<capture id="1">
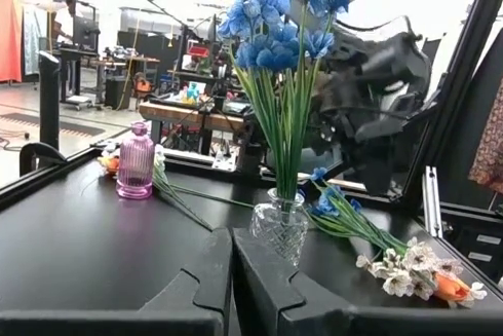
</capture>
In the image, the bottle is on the left.
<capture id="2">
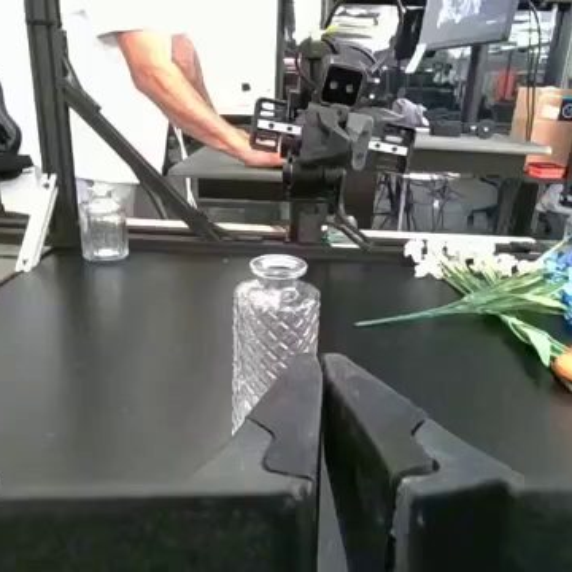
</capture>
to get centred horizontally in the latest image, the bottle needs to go right.
